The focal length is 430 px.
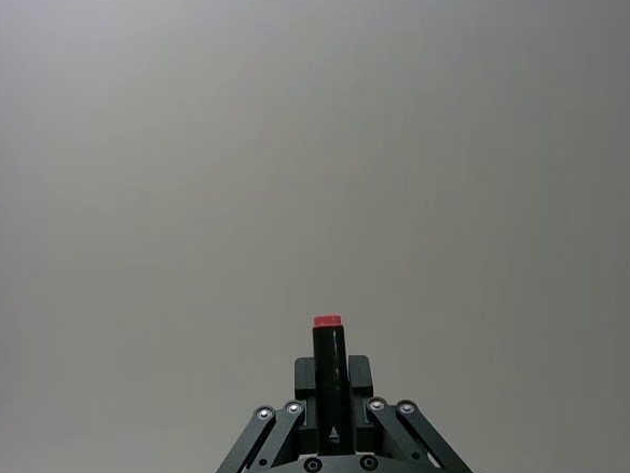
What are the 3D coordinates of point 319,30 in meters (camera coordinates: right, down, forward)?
(0.004, -0.171, 0.352)

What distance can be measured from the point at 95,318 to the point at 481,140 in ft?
1.315

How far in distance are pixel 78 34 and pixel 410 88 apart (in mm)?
312

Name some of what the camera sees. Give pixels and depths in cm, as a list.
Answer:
- pen (326, 378): 14.2 cm

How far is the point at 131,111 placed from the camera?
0.389m

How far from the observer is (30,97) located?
419 millimetres

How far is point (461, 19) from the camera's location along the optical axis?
343 mm

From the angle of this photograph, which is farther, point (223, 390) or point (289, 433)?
point (223, 390)

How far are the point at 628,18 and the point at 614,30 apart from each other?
0.011m

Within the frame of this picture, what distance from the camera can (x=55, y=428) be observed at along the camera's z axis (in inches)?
18.49

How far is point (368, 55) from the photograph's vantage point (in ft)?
1.144

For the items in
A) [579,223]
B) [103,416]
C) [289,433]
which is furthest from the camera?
[103,416]

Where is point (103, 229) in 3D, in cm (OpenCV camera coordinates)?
(-20.3, -0.7, 41.0)

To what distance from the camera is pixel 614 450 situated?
327mm

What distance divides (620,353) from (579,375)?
3.5cm

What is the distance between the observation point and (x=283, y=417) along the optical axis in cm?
13.0

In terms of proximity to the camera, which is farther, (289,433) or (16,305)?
(16,305)

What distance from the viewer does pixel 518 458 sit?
0.356m
